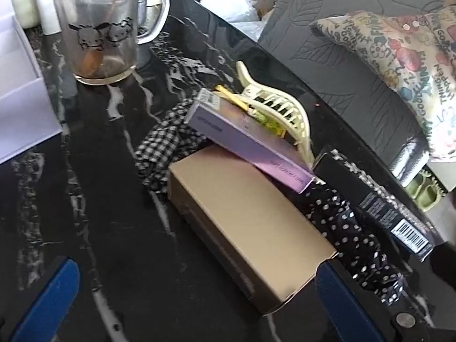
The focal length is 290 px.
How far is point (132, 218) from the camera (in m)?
0.187
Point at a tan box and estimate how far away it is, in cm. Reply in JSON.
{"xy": [269, 247], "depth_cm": 13.8}
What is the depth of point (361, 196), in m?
0.169
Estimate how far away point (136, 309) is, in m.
0.151
